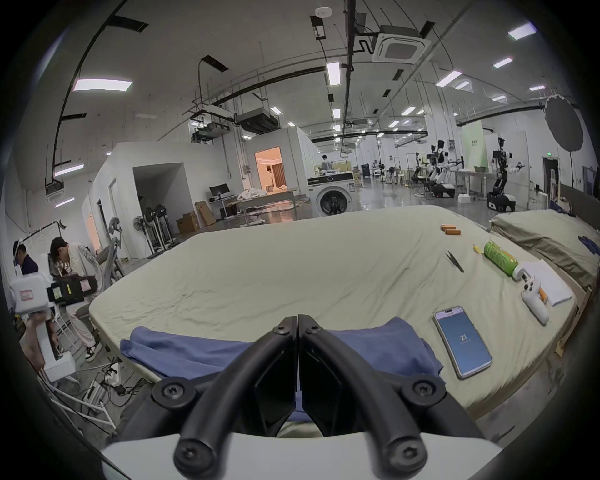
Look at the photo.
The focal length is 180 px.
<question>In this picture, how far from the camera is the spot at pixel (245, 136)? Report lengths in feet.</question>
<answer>about 21.5 feet</answer>
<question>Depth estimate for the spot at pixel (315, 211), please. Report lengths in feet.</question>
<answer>about 7.5 feet</answer>
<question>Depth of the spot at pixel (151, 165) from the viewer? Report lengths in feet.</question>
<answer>about 11.7 feet</answer>
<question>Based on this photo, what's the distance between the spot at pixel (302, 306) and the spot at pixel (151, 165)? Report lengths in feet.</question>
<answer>about 18.9 feet</answer>
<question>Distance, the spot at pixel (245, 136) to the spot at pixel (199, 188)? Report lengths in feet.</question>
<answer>about 10.4 feet</answer>
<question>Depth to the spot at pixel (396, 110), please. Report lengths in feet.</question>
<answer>about 21.0 feet</answer>
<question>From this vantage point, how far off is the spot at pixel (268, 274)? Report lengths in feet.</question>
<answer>about 1.9 feet</answer>
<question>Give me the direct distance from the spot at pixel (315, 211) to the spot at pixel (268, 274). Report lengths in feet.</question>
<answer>about 5.9 feet</answer>
